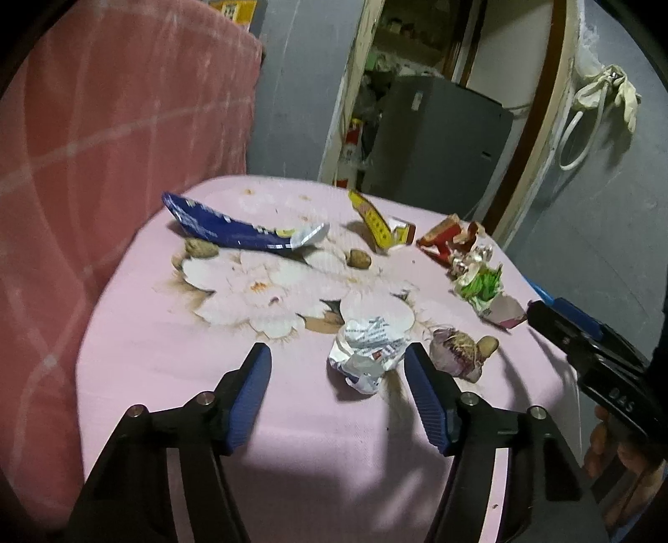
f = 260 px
From this vantage point, how far off is the blue snack bag, in inches? If it isn't there, say 'can't see it'. about 8.0 inches
Find the crumpled white printed paper. Give the pixel, then the depth in inches. If it isn't there, say 'can't see it'. (368, 351), 5.0 inches
How far off is the spot at (439, 144) from the spot at (286, 376), in inches? about 44.8 inches
Depth check: which is nearer the camera, the spot at (452, 244) or the spot at (423, 78)? the spot at (452, 244)
